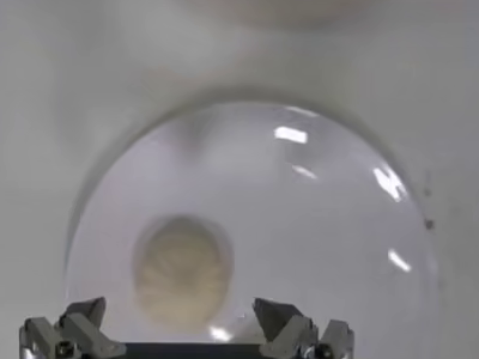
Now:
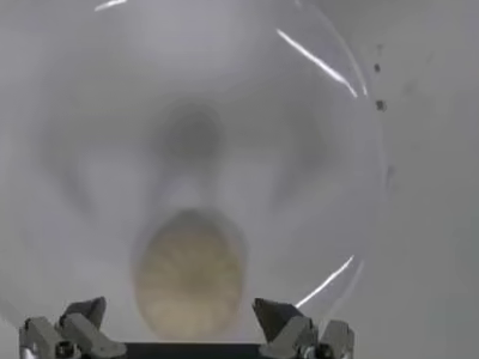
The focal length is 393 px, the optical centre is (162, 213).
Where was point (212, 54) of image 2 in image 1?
[286, 184]
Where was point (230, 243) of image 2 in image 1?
hidden
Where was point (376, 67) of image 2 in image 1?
[427, 192]
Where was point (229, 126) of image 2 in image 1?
[299, 244]
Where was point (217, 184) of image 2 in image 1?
[288, 294]
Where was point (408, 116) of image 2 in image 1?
[457, 234]
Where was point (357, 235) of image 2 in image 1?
[412, 340]
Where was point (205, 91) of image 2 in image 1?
[279, 214]
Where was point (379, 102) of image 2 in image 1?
[429, 221]
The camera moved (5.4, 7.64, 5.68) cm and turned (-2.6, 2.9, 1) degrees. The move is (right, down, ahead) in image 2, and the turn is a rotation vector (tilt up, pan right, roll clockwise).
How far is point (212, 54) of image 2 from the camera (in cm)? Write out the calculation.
Same point in image 1: (286, 184)
Lens distortion: small
Corrected for the turn = (286, 184) rotated by (2.6, -2.9, -1) degrees = (264, 165)
Shift in y = 165 − 54 = 111 px
Pixels from centre = 165 − 213 = -48 px
Depth = (focal length × move down − pixels from centre × move ahead) / shift = (393 × 7.64 − (-48) × 5.68) / 111 = (3002.52 − (-272.64)) / 111 = 3275.16 / 111 = 29.5 cm
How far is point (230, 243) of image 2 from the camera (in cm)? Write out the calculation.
Same point in image 1: hidden, so can't triangulate
Estimated depth ≈ 30.5 cm
